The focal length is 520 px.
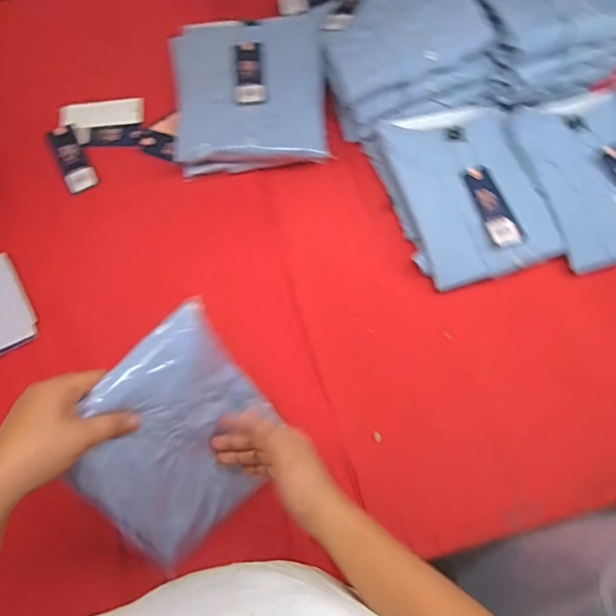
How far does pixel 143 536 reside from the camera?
0.56 meters

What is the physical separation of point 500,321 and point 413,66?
1.209 ft

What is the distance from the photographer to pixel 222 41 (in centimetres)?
80.4

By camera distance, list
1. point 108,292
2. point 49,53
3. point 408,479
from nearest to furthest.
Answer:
point 408,479, point 108,292, point 49,53

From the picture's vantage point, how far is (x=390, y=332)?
718 millimetres

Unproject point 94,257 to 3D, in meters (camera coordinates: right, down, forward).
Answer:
(-0.311, -0.072, 0.737)

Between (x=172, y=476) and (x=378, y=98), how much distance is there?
0.57 meters

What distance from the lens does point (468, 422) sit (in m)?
0.67

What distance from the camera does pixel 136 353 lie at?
49.7 centimetres

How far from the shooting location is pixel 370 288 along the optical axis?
742 mm

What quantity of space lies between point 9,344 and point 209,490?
0.34 metres

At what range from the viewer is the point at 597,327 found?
2.379 ft

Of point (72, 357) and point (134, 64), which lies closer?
point (72, 357)

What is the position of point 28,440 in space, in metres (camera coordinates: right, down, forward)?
(-0.240, 0.114, 0.427)

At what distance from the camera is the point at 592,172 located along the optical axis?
762mm

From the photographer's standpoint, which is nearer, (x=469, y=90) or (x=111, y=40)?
(x=469, y=90)

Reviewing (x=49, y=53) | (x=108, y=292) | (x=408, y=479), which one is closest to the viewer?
(x=408, y=479)

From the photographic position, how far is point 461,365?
27.45 inches

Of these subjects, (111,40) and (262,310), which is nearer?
(262,310)

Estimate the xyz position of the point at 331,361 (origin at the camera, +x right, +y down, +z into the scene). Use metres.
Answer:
(0.032, 0.074, 0.711)

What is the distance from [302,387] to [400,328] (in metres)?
0.16

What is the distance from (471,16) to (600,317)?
0.46 m

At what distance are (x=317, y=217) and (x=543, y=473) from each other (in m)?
0.45
